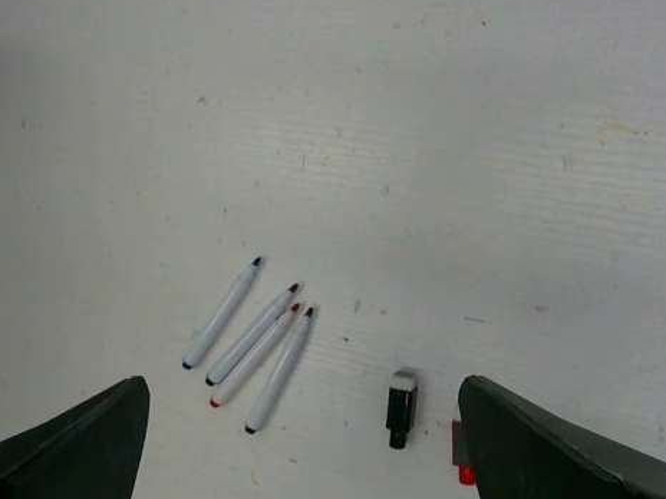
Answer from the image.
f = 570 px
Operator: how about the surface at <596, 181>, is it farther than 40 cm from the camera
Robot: No.
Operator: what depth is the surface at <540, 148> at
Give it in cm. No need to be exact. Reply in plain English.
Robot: Maybe 28 cm.
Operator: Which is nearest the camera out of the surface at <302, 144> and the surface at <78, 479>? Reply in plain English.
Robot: The surface at <78, 479> is the nearer one.
